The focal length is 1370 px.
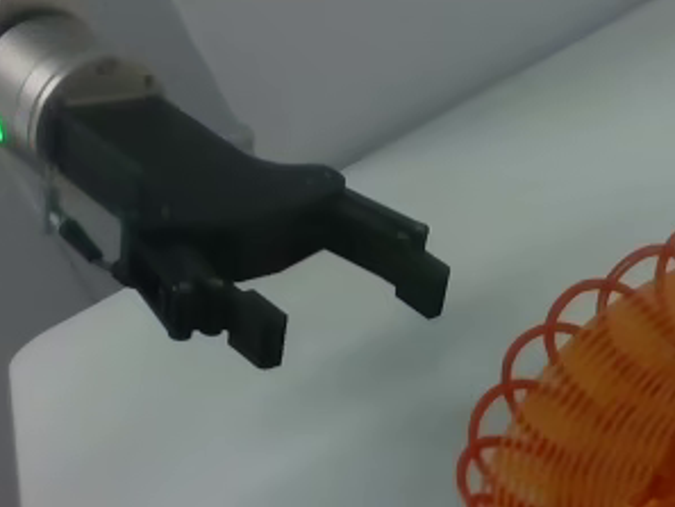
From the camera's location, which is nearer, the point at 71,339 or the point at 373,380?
the point at 373,380

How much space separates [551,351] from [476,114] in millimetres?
467

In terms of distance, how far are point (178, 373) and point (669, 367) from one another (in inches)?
14.13

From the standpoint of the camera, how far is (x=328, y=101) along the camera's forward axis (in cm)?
99.3

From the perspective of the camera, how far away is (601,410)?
0.510m

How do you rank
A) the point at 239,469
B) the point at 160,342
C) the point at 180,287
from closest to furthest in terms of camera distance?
the point at 180,287 < the point at 239,469 < the point at 160,342

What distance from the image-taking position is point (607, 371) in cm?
51.9

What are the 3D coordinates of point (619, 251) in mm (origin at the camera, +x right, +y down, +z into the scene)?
(140, -2, 676)

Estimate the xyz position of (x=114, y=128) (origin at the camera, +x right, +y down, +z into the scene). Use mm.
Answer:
(-78, -44, 507)

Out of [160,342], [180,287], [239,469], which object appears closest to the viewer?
[180,287]

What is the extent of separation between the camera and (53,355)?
3.043 ft

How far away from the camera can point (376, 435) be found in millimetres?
624

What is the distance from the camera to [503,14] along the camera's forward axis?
39.40 inches

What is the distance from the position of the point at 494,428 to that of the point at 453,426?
1.08 inches

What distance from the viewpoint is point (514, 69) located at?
1.015 m

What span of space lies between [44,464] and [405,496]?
278 mm

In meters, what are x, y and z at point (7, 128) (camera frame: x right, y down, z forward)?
(-0.120, -0.045, 0.529)

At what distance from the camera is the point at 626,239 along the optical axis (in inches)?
26.91

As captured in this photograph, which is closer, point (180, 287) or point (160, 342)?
point (180, 287)

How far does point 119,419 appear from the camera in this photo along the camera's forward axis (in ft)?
2.565

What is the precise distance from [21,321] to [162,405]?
23.99 inches

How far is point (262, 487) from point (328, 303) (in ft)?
0.594

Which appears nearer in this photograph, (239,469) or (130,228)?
(130,228)
